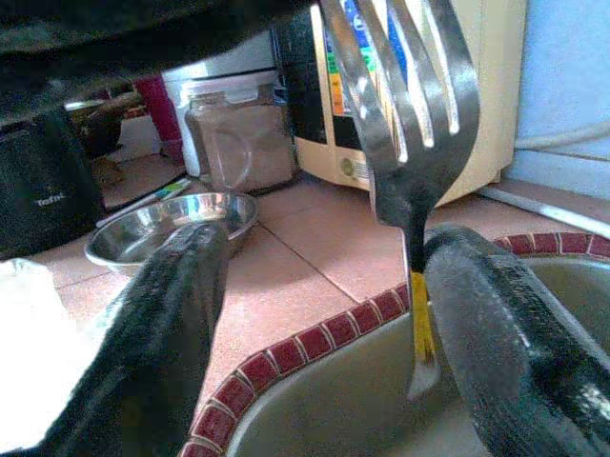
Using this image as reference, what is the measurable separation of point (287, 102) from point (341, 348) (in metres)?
0.324

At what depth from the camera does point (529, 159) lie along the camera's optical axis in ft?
1.291

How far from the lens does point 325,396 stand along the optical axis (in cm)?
24.5

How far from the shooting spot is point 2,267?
0.404 metres

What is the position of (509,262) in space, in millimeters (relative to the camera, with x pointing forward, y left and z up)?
(74, -41, -8)

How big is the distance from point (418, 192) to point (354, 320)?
175 mm

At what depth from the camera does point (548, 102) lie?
0.363 metres

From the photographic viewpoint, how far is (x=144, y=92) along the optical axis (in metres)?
0.654

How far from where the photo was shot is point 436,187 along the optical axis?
0.093 metres

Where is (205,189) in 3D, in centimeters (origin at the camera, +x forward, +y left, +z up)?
(54.9, 13.9, 4.7)

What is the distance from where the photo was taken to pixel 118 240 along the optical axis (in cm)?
37.5

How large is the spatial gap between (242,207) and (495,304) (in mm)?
332

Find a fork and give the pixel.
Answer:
(410,114)

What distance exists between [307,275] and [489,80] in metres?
0.232

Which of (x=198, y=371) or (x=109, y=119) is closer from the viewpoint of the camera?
(x=198, y=371)

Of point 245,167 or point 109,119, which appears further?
point 109,119

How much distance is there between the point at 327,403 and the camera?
247 mm

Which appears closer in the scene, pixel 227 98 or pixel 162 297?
pixel 162 297
